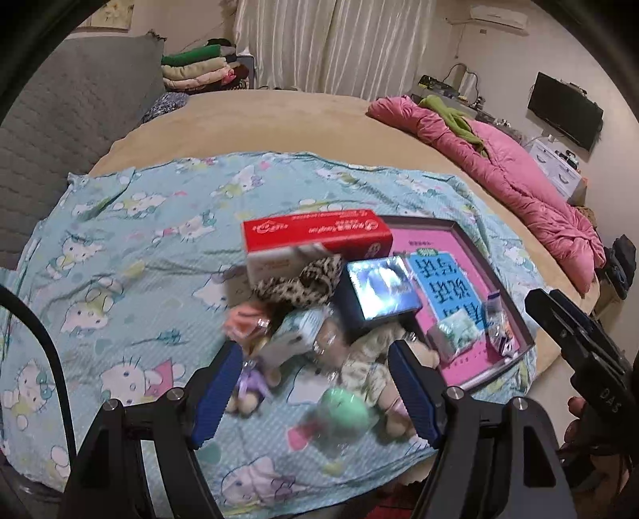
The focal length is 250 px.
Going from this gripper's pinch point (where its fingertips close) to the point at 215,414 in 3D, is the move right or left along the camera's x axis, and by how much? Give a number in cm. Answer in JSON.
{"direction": "left", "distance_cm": 3.8}

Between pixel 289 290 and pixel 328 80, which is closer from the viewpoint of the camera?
pixel 289 290

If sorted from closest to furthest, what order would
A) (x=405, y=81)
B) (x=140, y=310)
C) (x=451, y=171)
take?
(x=140, y=310)
(x=451, y=171)
(x=405, y=81)

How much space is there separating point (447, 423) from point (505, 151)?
1.254 metres

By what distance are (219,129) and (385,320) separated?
31.32 inches

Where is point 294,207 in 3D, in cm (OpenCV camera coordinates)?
(-4.3, -13.4, 44.5)

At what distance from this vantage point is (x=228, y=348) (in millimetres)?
104

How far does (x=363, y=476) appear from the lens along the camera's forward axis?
0.646 feet

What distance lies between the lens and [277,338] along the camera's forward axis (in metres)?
0.204

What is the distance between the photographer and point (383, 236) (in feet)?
0.948

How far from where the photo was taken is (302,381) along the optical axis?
248 mm

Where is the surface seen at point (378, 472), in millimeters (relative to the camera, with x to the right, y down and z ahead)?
(67, 212, 202)

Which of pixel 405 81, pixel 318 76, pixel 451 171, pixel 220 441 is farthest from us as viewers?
pixel 405 81

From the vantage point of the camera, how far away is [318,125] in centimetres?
79.4

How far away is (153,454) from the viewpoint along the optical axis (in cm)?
15.7

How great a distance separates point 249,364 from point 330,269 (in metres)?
0.126

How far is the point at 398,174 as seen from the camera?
2.009 feet

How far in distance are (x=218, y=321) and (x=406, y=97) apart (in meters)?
1.427

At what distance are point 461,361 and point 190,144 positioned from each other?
0.823 metres

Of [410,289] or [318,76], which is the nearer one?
[410,289]

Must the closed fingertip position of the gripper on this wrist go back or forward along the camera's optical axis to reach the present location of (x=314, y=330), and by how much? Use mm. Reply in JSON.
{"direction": "forward", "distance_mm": 78}

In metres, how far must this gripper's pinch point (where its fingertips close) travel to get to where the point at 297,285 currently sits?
0.103

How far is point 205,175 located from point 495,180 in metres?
0.939

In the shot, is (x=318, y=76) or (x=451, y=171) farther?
(x=318, y=76)

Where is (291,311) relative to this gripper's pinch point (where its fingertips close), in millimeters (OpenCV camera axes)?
(-24, -5, 96)

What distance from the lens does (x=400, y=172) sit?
0.622 metres

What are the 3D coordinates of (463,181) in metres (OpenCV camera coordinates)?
(0.518, -0.346, 0.709)
